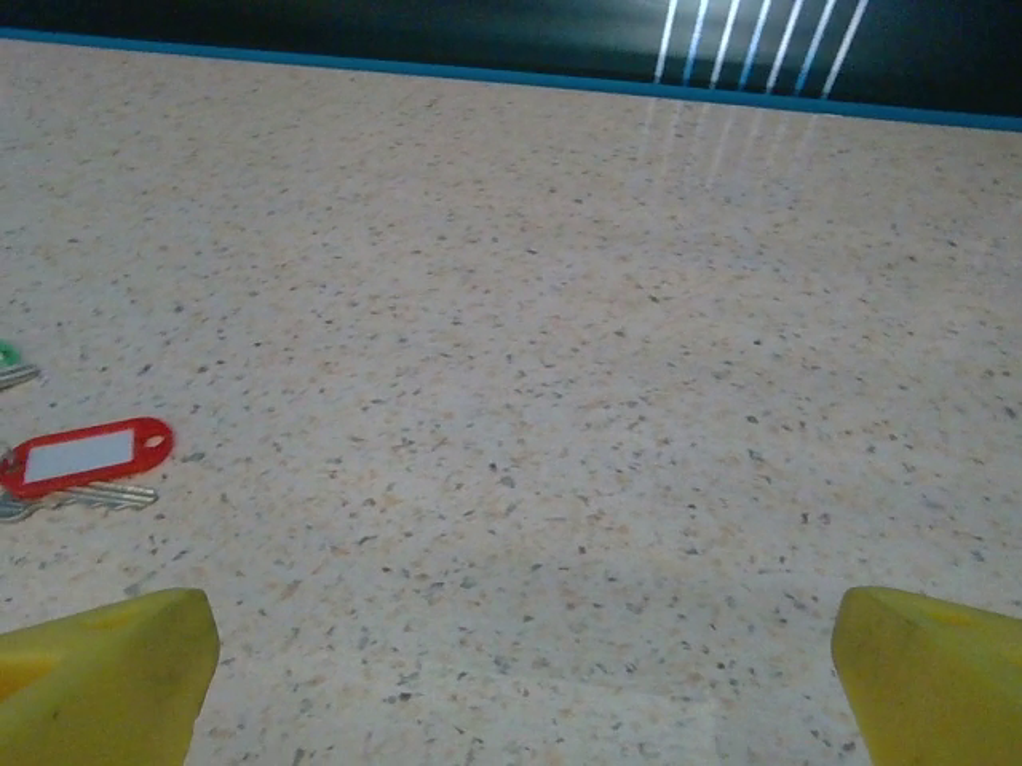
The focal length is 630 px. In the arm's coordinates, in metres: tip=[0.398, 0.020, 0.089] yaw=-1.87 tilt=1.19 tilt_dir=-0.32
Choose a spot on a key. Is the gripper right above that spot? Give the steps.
Key: pixel (107, 495)
Spot straight below the gripper: (502, 744)
Error right in the image ~ -0.122 m
Error up in the image ~ 0.066 m
Image right, in the arm's axes = (cos(yaw), sin(yaw)) = (cos(-1.87), sin(-1.87)) = (-0.295, -0.956)
Image up, in the arm's axes = (-sin(yaw), cos(yaw)) = (0.956, -0.295)
Move = error right * image right + error up * image up = -0.122 * (-0.295, -0.956) + 0.066 * (0.956, -0.295) = (0.099, 0.097) m
New position = tip + move = (0.398, 0.020) + (0.099, 0.097) = (0.497, 0.117) m
Distance to move = sqrt(0.099**2 + 0.097**2) = 0.139 m
Lined up (within 0.02 m)? 0.139 >= 0.02, so no
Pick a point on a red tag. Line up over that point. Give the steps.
Red tag: pixel (40, 466)
Spot straight below the gripper: (502, 744)
Error right in the image ~ -0.145 m
Error up in the image ~ 0.074 m
Image right, in the arm's axes = (cos(yaw), sin(yaw)) = (cos(-1.87), sin(-1.87)) = (-0.295, -0.956)
Image up, in the arm's axes = (-sin(yaw), cos(yaw)) = (0.956, -0.295)
Move = error right * image right + error up * image up = -0.145 * (-0.295, -0.956) + 0.074 * (0.956, -0.295) = (0.114, 0.117) m
New position = tip + move = (0.398, 0.020) + (0.114, 0.117) = (0.512, 0.137) m
Distance to move = sqrt(0.114**2 + 0.117**2) = 0.163 m
Lined up before the move (within 0.02 m)? 0.163 >= 0.02, so no
